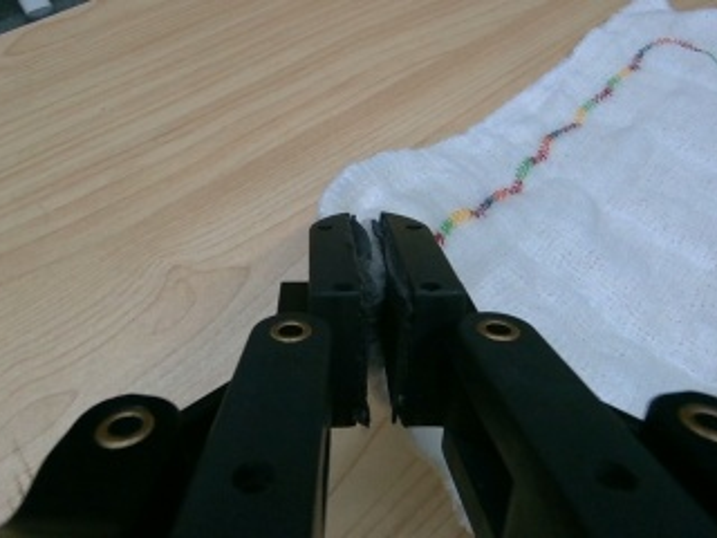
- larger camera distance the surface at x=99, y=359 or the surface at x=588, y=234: The surface at x=588, y=234
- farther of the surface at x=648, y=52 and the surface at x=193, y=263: The surface at x=648, y=52
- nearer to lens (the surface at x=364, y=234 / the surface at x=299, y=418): The surface at x=299, y=418
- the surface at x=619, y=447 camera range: 56 mm
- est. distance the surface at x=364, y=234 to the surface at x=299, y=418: 69 mm
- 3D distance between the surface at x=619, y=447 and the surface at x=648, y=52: 247 mm
